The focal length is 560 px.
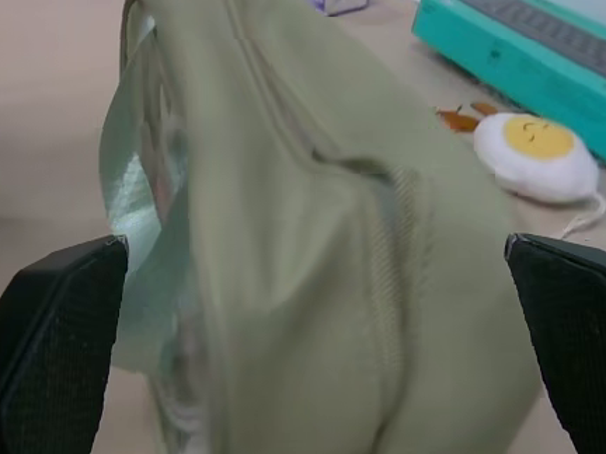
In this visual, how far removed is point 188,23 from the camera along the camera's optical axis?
0.523ft

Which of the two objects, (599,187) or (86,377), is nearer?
(86,377)

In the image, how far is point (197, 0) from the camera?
0.555ft

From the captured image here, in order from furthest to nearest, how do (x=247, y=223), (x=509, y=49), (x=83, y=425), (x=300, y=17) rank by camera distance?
(x=509, y=49)
(x=300, y=17)
(x=247, y=223)
(x=83, y=425)

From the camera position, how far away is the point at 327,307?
11.6cm

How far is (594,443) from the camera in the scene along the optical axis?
0.266 feet

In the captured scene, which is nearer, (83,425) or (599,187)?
(83,425)

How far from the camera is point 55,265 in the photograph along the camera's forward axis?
0.254 feet

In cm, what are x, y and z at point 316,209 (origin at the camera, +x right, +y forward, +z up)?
(0.3, 12.1, 0.4)

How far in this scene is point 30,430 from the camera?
6.1 centimetres

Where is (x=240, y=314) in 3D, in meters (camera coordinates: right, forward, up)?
(-0.012, 0.105, -0.016)

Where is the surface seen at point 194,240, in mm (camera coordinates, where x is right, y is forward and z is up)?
(-22, 111, -3)

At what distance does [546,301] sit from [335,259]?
0.040m

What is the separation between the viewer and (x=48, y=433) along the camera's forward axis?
2.59 inches

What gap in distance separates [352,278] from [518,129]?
1.071 ft

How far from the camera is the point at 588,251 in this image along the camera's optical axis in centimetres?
8.8

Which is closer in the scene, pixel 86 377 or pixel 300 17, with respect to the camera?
pixel 86 377

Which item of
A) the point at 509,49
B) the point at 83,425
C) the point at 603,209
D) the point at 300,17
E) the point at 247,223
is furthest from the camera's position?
the point at 509,49

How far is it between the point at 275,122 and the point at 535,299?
0.236 ft

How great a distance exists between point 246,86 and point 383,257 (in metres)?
0.057

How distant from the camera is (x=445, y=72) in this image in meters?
0.580

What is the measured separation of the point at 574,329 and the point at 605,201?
1.224ft
